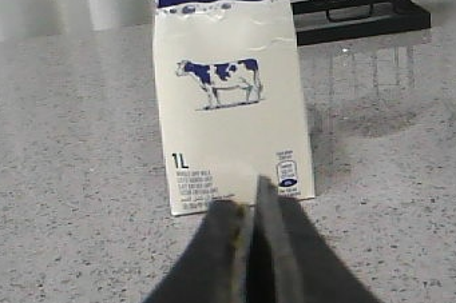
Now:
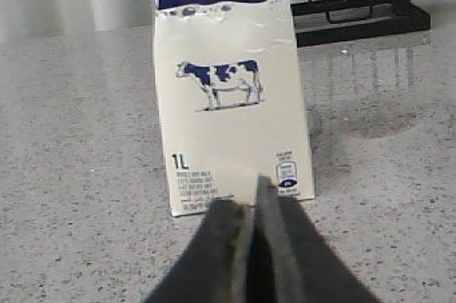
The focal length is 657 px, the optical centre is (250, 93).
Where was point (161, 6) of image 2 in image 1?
[160, 4]
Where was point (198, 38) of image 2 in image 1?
[198, 36]
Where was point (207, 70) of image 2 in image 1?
[207, 68]
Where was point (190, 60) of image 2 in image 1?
[190, 59]
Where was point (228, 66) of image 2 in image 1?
[228, 64]
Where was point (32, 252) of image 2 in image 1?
[32, 252]
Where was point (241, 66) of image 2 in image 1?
[241, 64]
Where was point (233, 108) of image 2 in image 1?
[233, 107]
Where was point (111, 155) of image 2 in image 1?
[111, 154]
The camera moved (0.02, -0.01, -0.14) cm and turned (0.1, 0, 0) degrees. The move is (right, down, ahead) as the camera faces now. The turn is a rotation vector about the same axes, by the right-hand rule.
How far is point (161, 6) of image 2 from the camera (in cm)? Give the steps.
Match in image 1: (160, 4)
Lens distortion: small
Corrected for the turn = (160, 4) rotated by (-0.1, 0, 0) degrees = (160, 5)
Shift in x = 160 - 161 = -1 px, too small to triangulate
Depth: about 29.3 cm
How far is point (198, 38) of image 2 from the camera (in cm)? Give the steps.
Match in image 1: (198, 36)
Lens distortion: small
Corrected for the turn = (198, 36) rotated by (-0.1, 0, 0) degrees = (198, 37)
Shift in y = 37 - 38 = -1 px, too small to triangulate
Depth: about 29.7 cm
